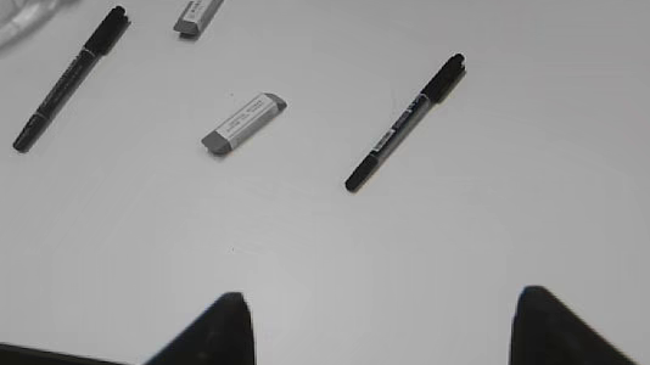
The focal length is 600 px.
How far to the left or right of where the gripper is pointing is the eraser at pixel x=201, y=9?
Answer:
13.5 cm to the left
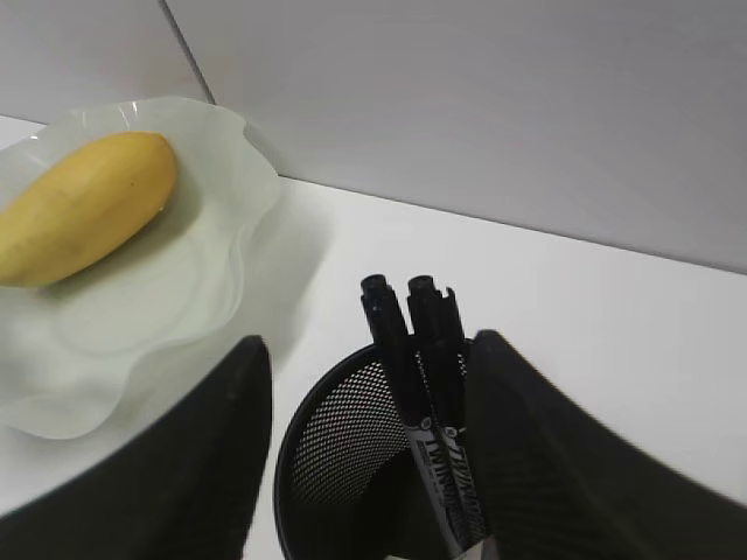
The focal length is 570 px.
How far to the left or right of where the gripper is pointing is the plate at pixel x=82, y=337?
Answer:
16.0 cm to the left
